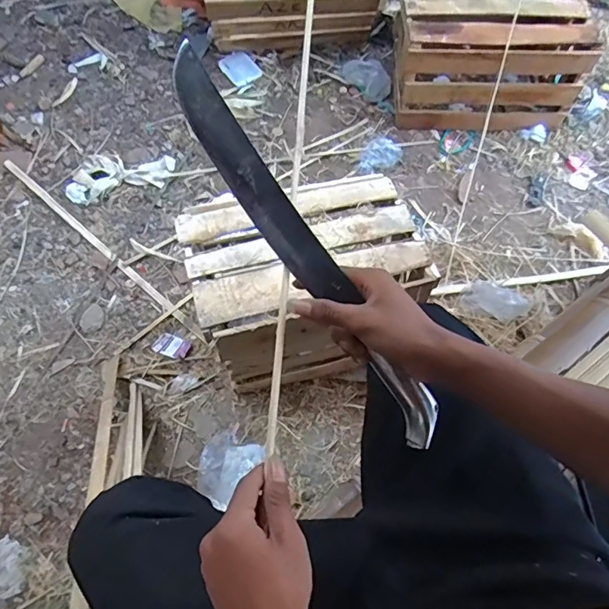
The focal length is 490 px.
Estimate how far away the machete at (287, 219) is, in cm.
43.1
